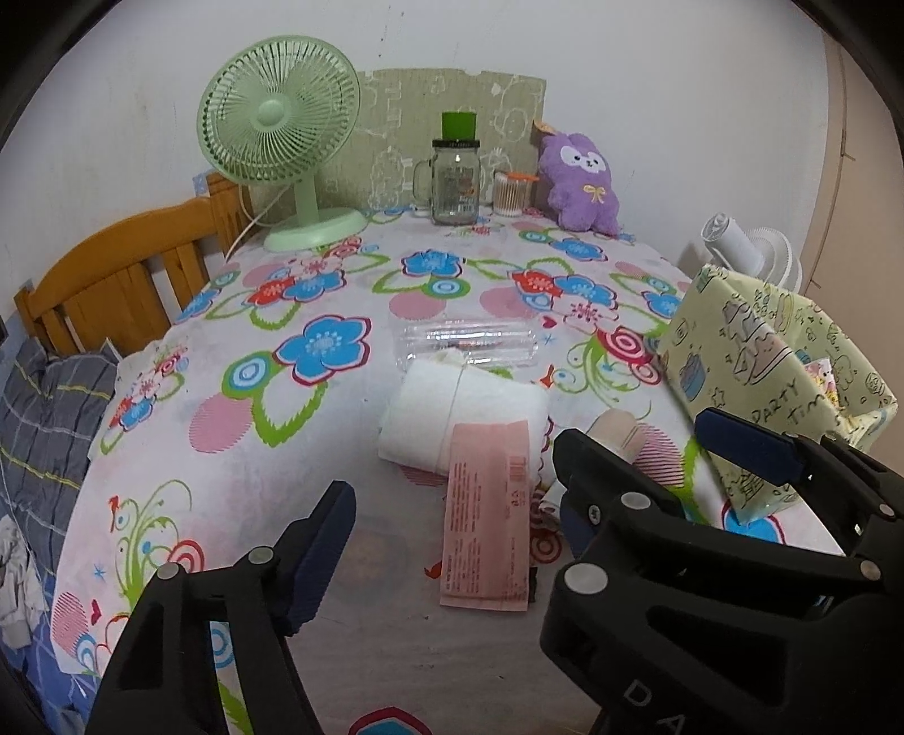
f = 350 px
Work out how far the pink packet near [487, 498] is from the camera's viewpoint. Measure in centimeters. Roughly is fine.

about 15 centimeters

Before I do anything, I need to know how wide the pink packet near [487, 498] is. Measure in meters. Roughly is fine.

about 0.04 meters

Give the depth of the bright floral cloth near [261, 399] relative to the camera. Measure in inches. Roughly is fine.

about 9 inches

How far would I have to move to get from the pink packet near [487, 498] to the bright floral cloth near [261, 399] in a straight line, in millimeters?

about 174 millimeters

